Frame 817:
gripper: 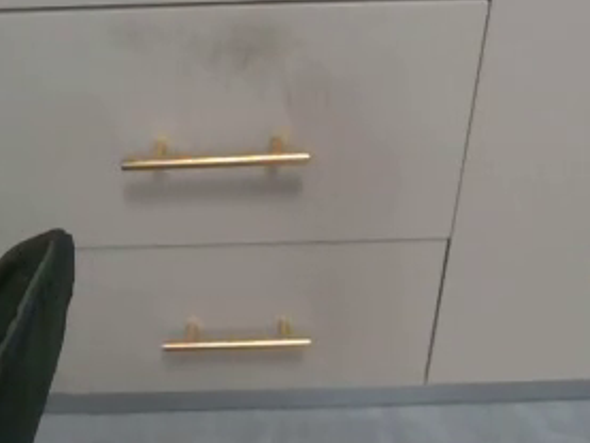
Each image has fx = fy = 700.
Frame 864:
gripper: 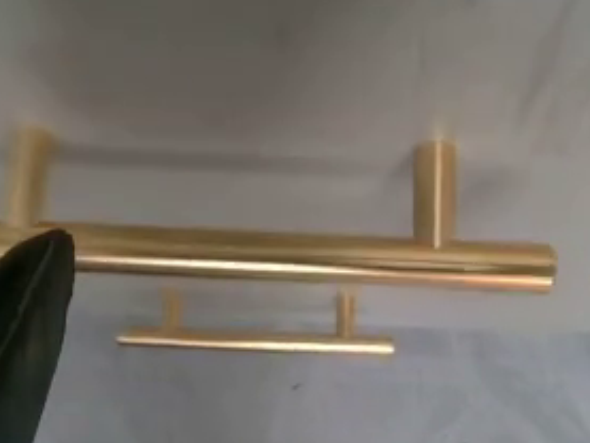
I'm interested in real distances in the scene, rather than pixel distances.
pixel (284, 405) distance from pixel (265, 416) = 1.7 cm
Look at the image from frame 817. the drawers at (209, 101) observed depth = 56.2 cm
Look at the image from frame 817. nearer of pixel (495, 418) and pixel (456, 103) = pixel (456, 103)
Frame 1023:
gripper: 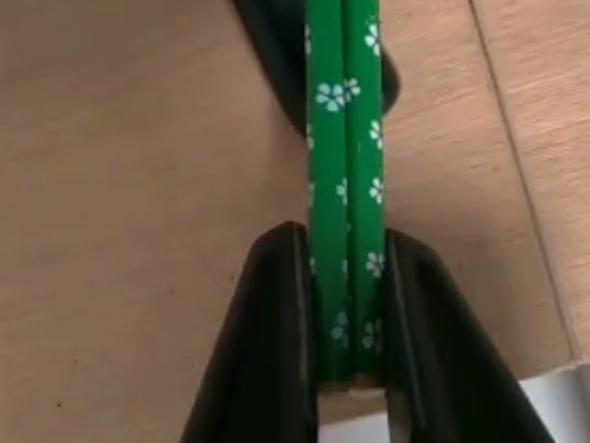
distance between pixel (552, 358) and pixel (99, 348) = 9.8 cm
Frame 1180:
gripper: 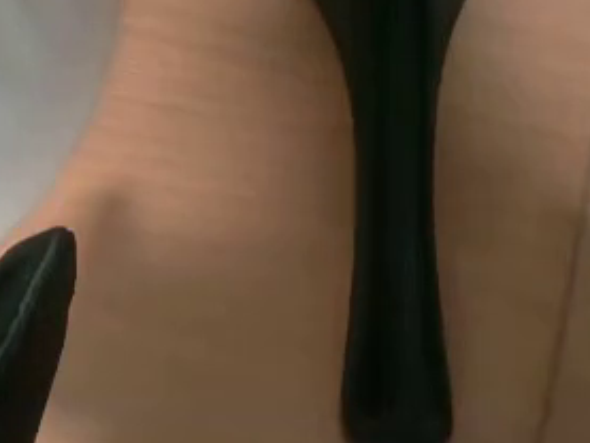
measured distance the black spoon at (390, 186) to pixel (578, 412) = 6.5 cm
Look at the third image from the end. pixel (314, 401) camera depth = 53.7 cm
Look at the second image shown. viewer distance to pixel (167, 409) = 53.5 cm
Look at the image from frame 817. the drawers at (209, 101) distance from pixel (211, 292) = 21.8 cm
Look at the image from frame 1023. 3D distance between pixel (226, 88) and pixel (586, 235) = 8.4 cm
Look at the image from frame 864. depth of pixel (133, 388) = 54.0 cm
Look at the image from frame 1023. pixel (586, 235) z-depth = 14.7 cm
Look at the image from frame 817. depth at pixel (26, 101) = 55.4 cm
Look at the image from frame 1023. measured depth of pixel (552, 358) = 14.5 cm
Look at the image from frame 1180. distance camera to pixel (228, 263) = 16.3 cm
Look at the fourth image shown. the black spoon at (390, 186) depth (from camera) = 16.5 cm
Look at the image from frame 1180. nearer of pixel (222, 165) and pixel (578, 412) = pixel (578, 412)
